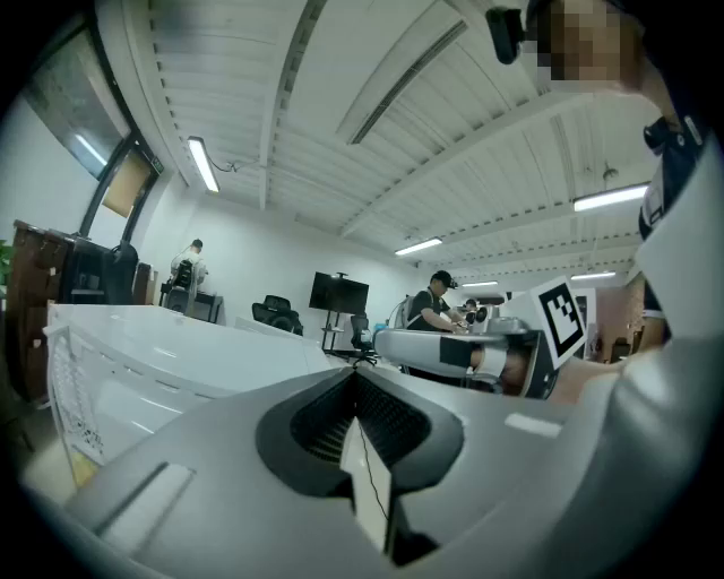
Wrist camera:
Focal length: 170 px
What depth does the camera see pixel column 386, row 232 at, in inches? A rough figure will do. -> 143 inches
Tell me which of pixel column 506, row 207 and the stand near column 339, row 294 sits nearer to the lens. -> Pixel column 506, row 207
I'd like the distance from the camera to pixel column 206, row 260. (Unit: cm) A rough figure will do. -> 248 centimeters
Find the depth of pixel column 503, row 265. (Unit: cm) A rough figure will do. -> 366 centimeters
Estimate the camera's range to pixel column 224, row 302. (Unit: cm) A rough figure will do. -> 262 centimeters
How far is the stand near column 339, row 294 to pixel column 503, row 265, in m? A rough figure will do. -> 4.26 meters
